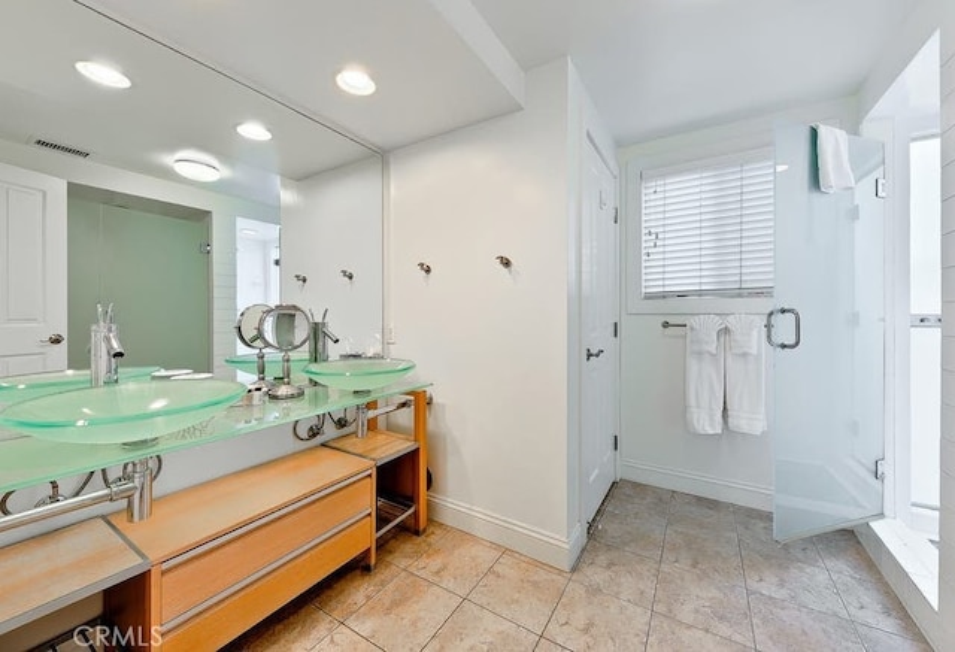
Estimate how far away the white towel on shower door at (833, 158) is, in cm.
170.0
